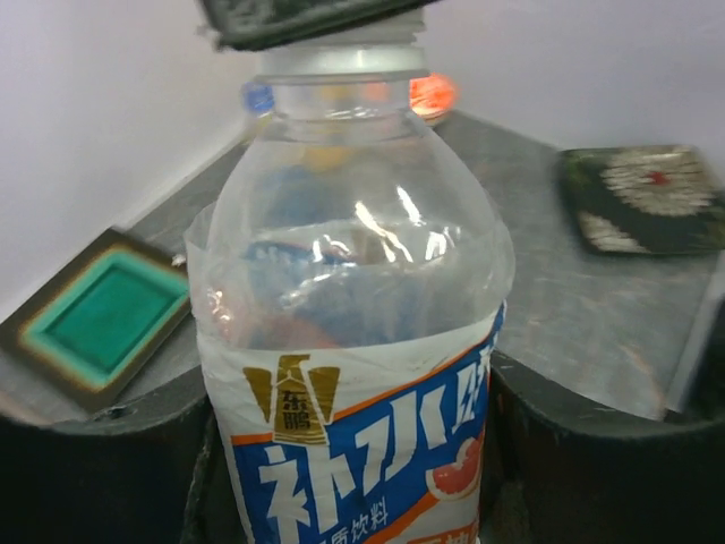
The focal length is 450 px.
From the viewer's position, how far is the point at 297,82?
0.080 meters

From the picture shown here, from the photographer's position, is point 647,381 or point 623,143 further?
point 623,143

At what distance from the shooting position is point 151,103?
643 mm

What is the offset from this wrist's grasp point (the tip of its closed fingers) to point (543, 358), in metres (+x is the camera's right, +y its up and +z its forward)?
(0.197, -0.077, 0.347)

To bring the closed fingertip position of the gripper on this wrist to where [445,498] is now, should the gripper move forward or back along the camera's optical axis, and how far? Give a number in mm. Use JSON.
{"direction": "back", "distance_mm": 65}

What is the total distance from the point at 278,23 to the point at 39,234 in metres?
0.676

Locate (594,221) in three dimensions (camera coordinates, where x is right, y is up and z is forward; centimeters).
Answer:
(30.0, 6.9, 58.9)

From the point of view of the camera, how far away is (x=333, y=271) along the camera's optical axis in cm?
7.0

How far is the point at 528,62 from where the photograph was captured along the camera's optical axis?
674 mm

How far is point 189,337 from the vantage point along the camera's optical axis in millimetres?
541

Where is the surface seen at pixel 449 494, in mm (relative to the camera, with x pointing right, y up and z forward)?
(15, -42, 84)

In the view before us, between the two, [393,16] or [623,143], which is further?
[623,143]

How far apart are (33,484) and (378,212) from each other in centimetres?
5.7

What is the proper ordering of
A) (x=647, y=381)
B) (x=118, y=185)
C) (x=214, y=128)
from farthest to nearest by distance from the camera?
(x=214, y=128) > (x=118, y=185) > (x=647, y=381)

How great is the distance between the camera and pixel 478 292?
0.077 m

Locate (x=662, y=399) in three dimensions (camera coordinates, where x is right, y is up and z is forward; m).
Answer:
(0.308, -0.132, 0.461)

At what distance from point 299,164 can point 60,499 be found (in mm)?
59

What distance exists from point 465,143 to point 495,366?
667 millimetres

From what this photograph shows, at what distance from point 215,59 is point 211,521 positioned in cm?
76.2

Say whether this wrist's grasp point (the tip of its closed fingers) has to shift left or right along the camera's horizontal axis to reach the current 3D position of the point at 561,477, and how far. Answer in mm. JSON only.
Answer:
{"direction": "right", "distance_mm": 28}

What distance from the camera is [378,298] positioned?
0.231 feet

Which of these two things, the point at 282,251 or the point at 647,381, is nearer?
the point at 282,251

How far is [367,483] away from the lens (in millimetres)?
78

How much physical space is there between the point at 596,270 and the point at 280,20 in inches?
22.80

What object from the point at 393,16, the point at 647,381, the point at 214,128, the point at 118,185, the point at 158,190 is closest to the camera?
the point at 393,16

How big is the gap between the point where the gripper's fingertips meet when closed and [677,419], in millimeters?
443

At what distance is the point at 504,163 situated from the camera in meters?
0.679
